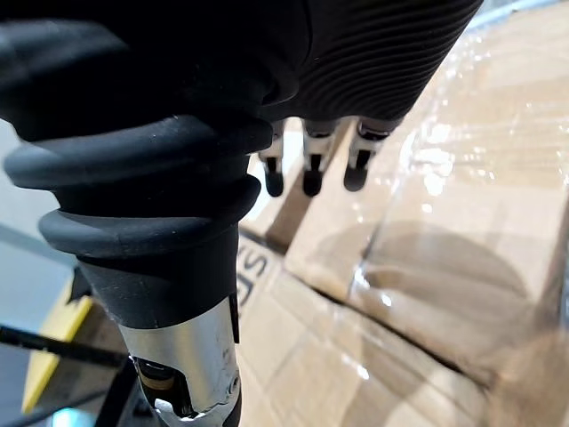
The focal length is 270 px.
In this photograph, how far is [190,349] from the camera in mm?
77

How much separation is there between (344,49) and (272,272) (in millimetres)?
303

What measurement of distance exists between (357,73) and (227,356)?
0.10m

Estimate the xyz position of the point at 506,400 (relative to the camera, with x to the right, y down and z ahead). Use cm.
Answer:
(13.3, 10.3, 15.4)

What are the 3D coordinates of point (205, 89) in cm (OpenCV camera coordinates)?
(-1.3, -2.4, 4.8)

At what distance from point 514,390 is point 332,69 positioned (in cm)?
20.1

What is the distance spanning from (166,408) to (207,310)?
39 millimetres

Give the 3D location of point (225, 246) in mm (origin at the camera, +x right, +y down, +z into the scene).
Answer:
(-14, 6, 72)

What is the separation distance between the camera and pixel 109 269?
0.06 meters

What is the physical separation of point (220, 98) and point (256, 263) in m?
0.34

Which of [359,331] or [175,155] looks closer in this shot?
[175,155]

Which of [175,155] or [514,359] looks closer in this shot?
[175,155]

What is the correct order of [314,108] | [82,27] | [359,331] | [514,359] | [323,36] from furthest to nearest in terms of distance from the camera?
[359,331], [514,359], [314,108], [323,36], [82,27]

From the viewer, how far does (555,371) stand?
0.14 m

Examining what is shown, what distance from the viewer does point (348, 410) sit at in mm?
213

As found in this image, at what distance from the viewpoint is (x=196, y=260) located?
0.07 metres

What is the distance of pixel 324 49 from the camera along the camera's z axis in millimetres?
66

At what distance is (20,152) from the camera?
0.05 metres

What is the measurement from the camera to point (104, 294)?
6.9 centimetres

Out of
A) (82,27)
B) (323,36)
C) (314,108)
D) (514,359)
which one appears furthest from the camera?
(514,359)

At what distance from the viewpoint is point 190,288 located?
68mm

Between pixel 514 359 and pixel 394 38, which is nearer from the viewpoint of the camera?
pixel 394 38

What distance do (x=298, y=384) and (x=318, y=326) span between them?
5.6cm
